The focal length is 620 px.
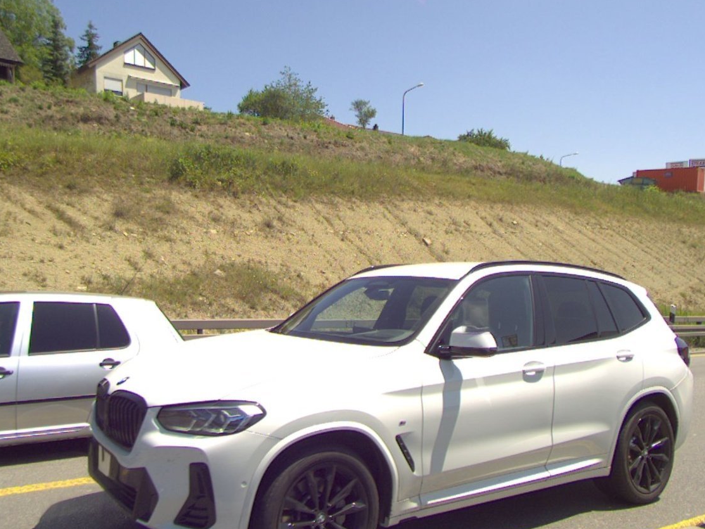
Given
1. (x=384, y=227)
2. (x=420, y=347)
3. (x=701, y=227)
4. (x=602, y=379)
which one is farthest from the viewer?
(x=701, y=227)

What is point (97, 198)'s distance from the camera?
16791 millimetres

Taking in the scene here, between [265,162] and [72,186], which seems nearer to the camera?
[72,186]

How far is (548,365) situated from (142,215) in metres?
14.7

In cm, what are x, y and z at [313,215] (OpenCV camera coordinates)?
(-139, -164, 2153)

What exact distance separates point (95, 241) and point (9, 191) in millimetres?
2842

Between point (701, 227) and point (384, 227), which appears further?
point (701, 227)

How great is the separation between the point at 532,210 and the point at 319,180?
40.8 feet

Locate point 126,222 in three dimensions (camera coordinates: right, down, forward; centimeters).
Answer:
(-610, -108, 1622)

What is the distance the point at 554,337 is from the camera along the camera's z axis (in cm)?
403

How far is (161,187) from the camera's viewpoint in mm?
18736

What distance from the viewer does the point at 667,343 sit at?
5.03 meters

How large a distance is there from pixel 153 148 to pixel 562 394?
18404 millimetres

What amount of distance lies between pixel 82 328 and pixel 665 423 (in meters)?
4.92

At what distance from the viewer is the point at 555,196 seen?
115 ft

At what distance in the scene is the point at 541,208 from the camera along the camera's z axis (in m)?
32.4

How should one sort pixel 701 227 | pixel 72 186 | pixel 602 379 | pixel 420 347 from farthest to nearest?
1. pixel 701 227
2. pixel 72 186
3. pixel 602 379
4. pixel 420 347

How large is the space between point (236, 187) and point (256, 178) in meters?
1.37

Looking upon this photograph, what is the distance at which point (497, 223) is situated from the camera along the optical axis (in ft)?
91.7

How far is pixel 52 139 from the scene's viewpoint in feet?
60.0

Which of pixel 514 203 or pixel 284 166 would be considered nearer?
pixel 284 166

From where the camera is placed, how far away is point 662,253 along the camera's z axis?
33541 mm

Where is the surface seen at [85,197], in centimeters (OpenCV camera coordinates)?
(-740, -179, 1658)
